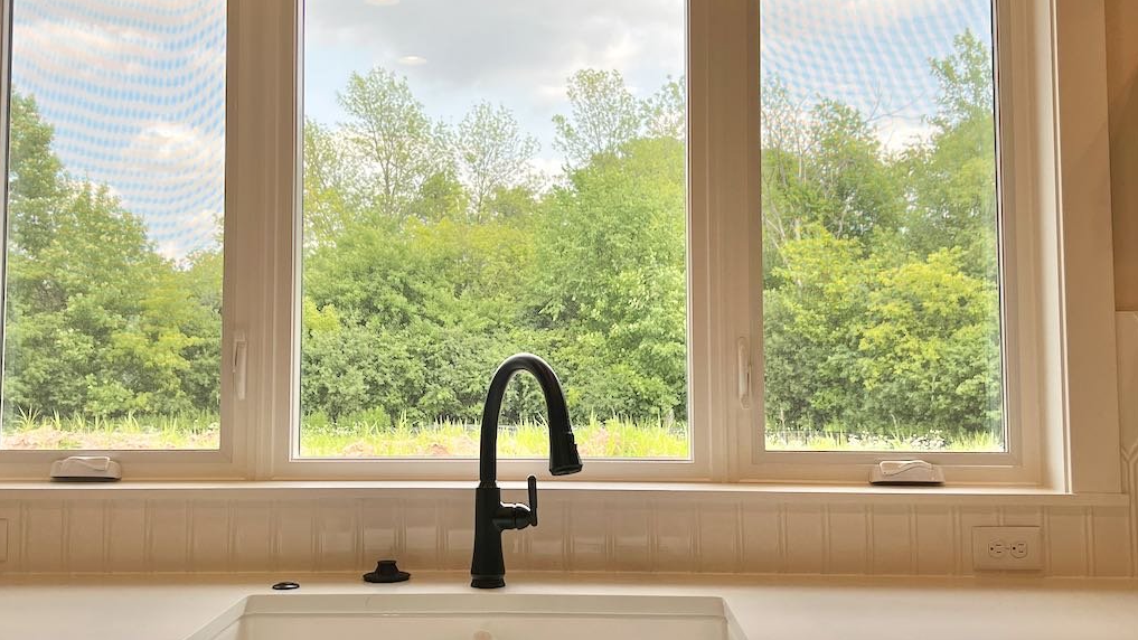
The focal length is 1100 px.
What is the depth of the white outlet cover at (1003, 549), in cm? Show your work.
Endpoints: (972, 549), (1043, 549)
Real size ≈ 12.8 cm
Size in pixels = 1043 − 972 = 71 px
Distance = focal length × real size / size in pixels = 1100 × 12.8 / 71 = 198.3 cm
